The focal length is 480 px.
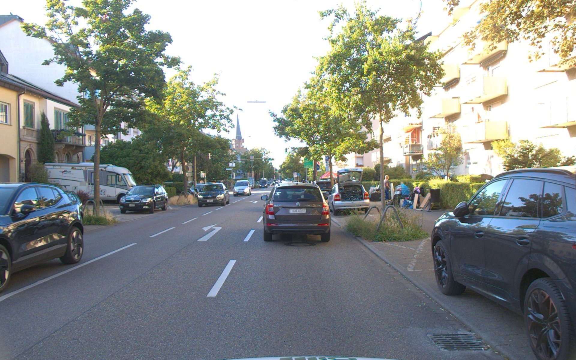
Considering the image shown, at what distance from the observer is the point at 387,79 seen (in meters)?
13.8

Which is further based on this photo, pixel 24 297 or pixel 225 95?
pixel 225 95

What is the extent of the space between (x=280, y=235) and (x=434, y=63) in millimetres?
6823

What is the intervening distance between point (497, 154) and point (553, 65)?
5126 millimetres

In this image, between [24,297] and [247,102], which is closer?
[24,297]

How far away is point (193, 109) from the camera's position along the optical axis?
3531 centimetres

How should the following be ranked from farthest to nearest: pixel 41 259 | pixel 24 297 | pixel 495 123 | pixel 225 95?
pixel 225 95 → pixel 495 123 → pixel 41 259 → pixel 24 297

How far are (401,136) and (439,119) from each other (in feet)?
32.8

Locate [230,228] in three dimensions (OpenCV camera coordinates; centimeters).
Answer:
(-204, 162, 1594)

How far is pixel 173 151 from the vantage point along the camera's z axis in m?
35.3

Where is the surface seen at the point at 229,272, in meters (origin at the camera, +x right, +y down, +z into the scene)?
(-1.07, 1.53, 8.15)

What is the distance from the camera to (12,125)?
3303 cm

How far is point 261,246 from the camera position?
11.6 meters

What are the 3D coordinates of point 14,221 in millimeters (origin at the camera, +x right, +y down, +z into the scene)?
(-4287, 655, 7454)

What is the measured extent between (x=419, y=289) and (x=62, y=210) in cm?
658

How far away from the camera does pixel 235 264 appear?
9036mm

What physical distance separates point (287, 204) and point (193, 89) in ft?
87.3

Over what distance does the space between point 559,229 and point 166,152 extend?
1223 inches

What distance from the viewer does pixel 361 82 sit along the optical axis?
1518 cm

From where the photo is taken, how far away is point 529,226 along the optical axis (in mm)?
4369

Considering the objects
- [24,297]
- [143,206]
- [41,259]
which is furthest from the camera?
[143,206]

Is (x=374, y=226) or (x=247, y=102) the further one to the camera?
(x=247, y=102)

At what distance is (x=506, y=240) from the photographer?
465cm
